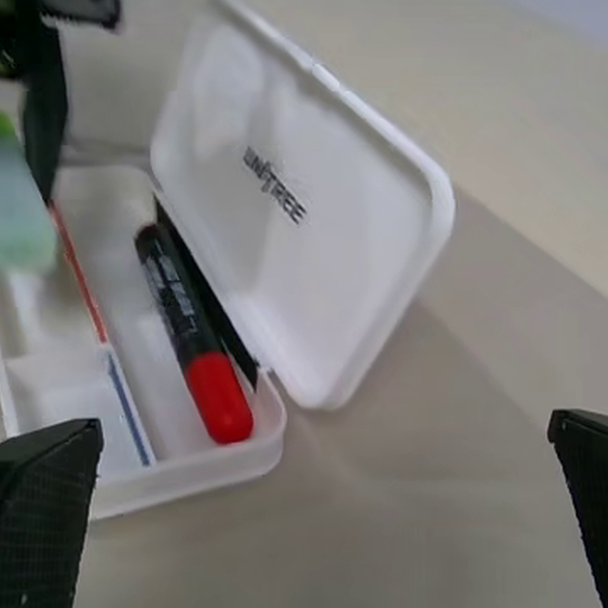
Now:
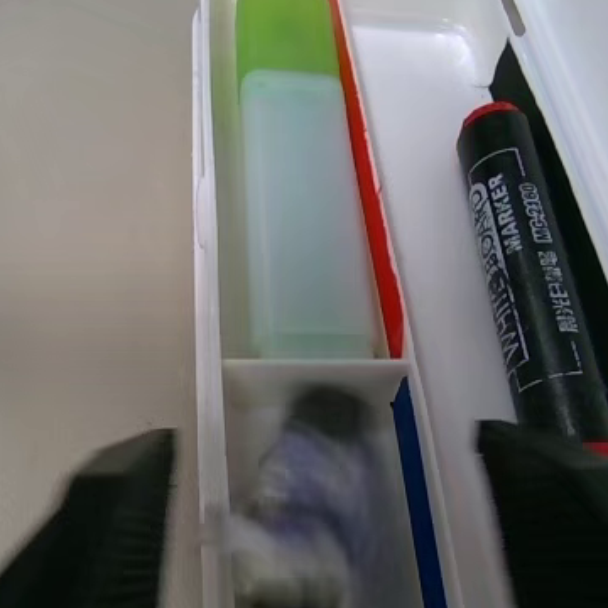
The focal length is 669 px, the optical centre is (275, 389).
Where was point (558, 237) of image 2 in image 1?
[184, 275]
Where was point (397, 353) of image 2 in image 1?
[104, 341]
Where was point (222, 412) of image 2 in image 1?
[14, 393]
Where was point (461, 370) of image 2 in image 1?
[152, 353]
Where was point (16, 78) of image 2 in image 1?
out of view
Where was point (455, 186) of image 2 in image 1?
[140, 271]
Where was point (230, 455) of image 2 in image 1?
[23, 413]
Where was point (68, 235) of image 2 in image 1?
out of view
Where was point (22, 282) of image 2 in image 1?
out of view
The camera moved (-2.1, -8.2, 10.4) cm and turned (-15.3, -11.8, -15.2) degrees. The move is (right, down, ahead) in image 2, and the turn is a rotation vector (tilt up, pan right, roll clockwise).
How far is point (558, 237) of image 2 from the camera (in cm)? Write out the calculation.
Match in image 1: (184, 275)
Lens distortion: small
With the camera's turn undone = (184, 275) rotated by (15.3, 11.8, 15.2) degrees = (381, 76)
Disparity in x = 381 − 558 = -177 px
Pixels from centre = 381 − 275 = 106 px
Depth = (focal length × move right − pixels from centre × move ahead) / disparity = (669 × (-2.1) − 106 × 10.4) / (-177) = (-1404.9 − 1102.4) / (-177) = -2507.3 / (-177) = 14.2 cm
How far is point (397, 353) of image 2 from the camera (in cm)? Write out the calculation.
Match in image 1: (104, 341)
Lens distortion: small
With the camera's turn undone = (104, 341) rotated by (15.3, 11.8, 15.2) degrees = (282, 132)
Disparity in y = 132 − 353 = -221 px
Pixels from centre = 132 − 389 = -257 px
Depth = (focal length × move down − pixels from centre × move ahead) / disparity = (669 × (-8.2) − (-257) × 10.4) / (-221) = (-5485.8 − (-2672.8)) / (-221) = -2813 / (-221) = 12.7 cm
